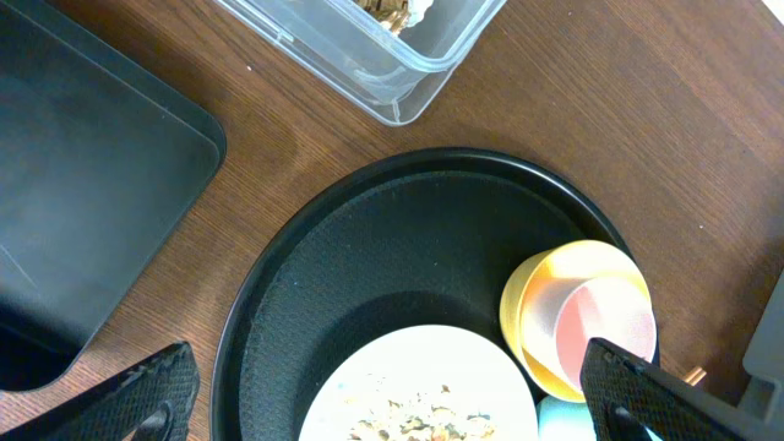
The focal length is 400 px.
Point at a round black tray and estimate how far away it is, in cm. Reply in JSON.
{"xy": [396, 255], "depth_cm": 30.8}
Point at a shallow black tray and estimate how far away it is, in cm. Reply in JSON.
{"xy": [113, 147], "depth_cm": 26.0}
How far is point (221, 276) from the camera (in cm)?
27.7
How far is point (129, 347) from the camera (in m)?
0.261
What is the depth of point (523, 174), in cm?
32.4
